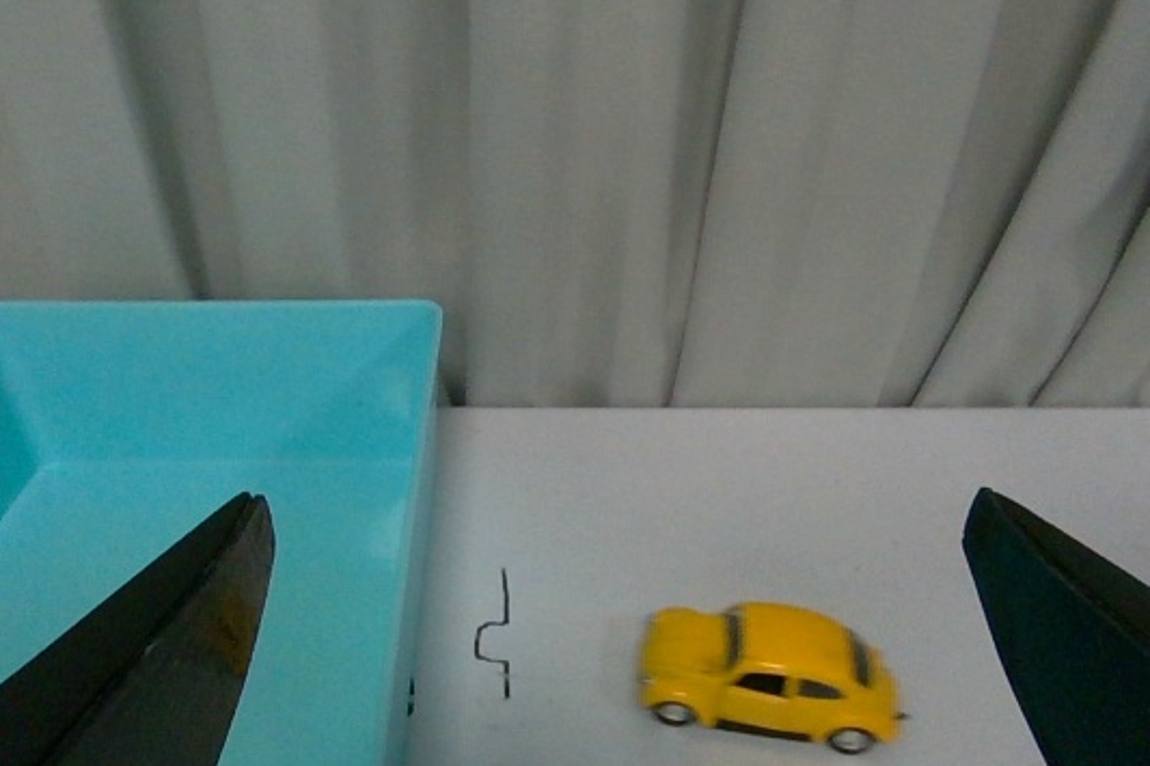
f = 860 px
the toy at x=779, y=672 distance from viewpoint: 13 inches
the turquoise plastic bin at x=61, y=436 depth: 19 inches
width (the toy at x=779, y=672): 2 inches
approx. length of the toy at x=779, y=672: 4 inches
